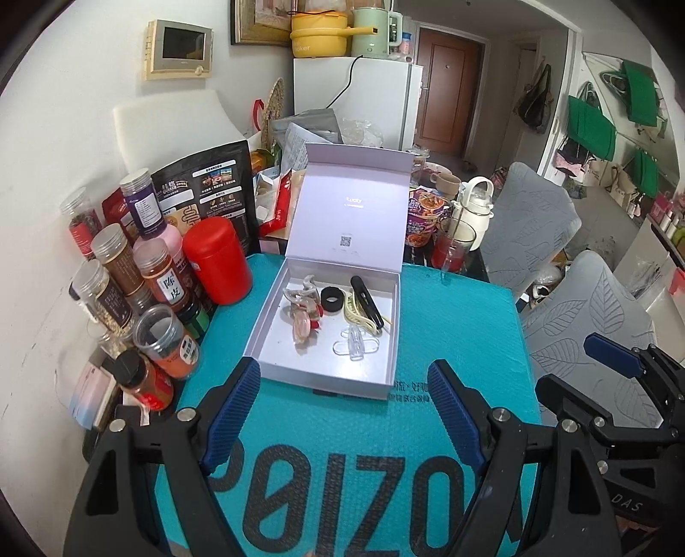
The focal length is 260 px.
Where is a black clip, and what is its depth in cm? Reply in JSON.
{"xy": [366, 300], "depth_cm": 46.7}
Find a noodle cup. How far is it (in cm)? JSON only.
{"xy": [422, 218], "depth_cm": 56.6}
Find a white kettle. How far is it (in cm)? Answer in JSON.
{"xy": [471, 214], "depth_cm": 56.0}
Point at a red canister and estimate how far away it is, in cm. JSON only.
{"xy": [218, 259], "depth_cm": 41.4}
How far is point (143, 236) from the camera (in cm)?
36.4
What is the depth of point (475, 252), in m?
0.649
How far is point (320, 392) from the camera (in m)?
0.386
